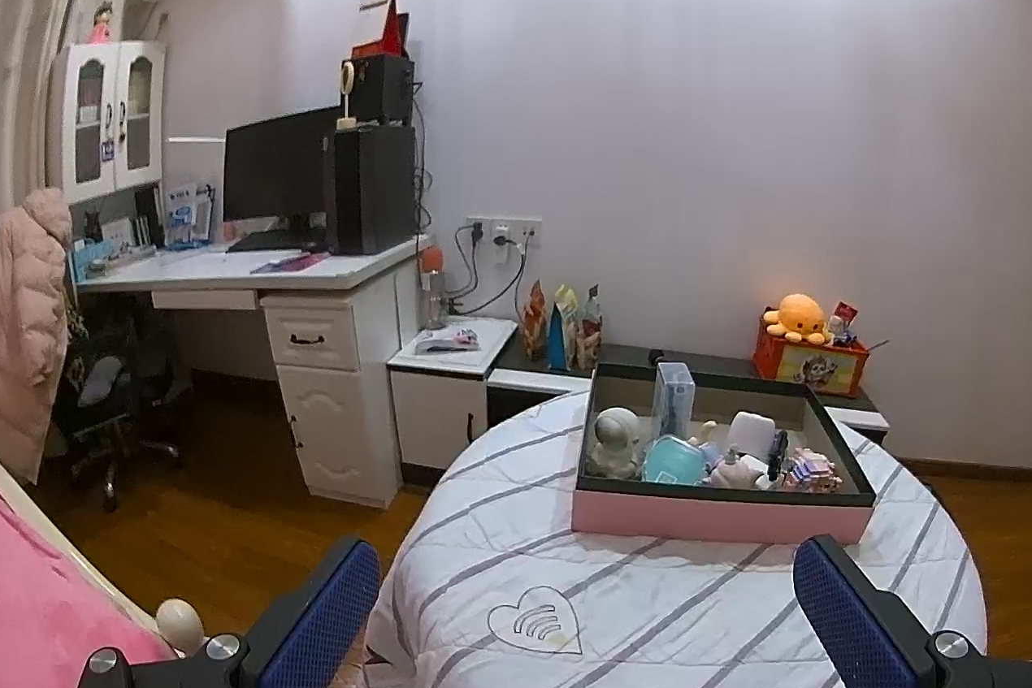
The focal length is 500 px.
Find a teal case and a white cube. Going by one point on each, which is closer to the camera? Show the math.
Teal case: pixel (674, 461), depth ≈ 43.8 cm
White cube: pixel (751, 429), depth ≈ 50.2 cm
Depths: 43.8 < 50.2
Closer to the camera: teal case
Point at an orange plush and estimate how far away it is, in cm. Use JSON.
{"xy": [798, 319], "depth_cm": 133.3}
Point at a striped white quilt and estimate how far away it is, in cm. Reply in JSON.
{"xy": [676, 664], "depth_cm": 30.3}
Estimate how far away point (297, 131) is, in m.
1.260
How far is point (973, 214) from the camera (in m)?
1.260
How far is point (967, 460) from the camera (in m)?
1.659
